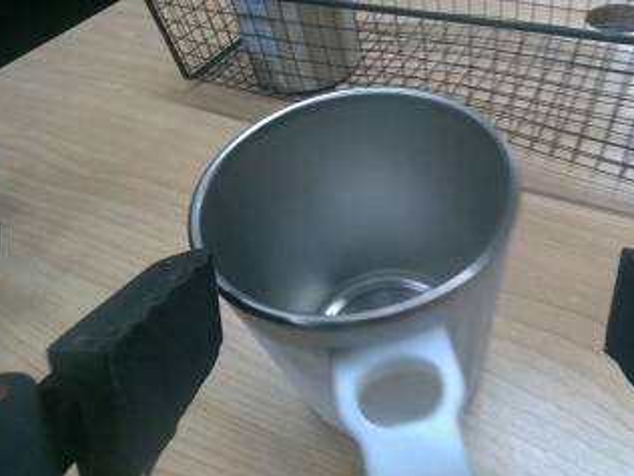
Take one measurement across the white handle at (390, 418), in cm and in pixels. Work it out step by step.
Real size ≈ 2.3 cm
Opposite edges: (349, 429), (462, 401)
Apparent size = √((462 − 349)² + (429 − 401)²) = 116 px
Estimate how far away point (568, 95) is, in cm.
28.8
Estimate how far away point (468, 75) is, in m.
0.319
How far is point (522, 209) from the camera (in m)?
0.234
